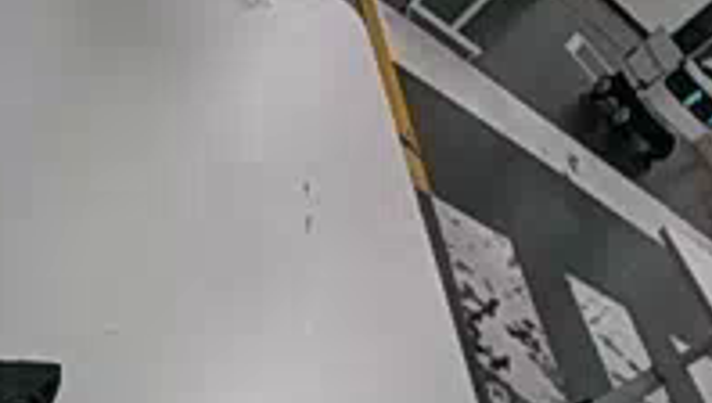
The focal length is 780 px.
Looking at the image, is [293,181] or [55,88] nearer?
[55,88]

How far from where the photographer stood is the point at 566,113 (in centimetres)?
473.4

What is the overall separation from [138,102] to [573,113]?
4602 millimetres

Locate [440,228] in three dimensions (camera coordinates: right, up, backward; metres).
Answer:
(0.266, -0.081, -2.496)

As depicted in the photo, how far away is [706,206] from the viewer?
599.1 centimetres

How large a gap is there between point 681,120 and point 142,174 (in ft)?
16.792

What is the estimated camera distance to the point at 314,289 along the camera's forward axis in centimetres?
51.8

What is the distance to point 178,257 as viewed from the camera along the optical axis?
44.8cm

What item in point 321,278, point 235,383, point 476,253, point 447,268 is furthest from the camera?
point 476,253

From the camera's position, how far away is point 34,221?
1.279 ft

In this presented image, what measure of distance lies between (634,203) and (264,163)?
13.773ft

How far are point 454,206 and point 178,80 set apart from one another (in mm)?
2174

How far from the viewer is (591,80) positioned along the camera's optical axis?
238.00 inches

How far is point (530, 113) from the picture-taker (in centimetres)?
415.7

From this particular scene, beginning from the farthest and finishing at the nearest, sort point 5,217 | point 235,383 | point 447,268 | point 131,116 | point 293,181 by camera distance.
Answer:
1. point 447,268
2. point 293,181
3. point 131,116
4. point 235,383
5. point 5,217

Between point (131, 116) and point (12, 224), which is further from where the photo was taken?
point (131, 116)

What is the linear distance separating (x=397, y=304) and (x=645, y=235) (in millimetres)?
3861

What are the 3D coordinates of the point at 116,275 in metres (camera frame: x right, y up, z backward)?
(-0.124, -0.038, -0.407)

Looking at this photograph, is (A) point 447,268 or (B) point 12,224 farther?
(A) point 447,268

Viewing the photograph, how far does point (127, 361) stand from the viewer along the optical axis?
0.377 meters

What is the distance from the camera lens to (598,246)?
136.87 inches

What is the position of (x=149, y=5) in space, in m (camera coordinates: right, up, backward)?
(-0.162, 0.154, -0.598)

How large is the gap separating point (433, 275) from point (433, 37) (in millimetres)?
3351
